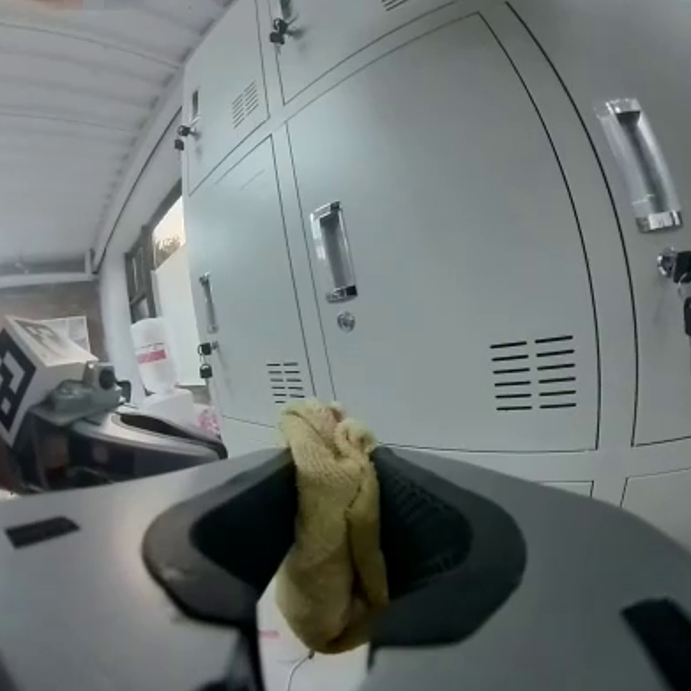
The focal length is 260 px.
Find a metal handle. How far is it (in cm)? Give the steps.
Position in the image: (329, 232)
Endpoints: (324, 205), (343, 300)
Size in pixels = sqrt((343 - 324)^2 + (300 - 205)^2) = 97 px
Real size ≈ 11.2 cm
Distance from the camera = focal length * real size / size in pixels = 260 * 11.2 / 97 = 30.0 cm
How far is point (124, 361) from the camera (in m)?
3.10
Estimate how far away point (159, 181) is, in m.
2.06
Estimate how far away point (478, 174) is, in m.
0.19
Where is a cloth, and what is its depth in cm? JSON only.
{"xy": [333, 571], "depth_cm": 8.5}
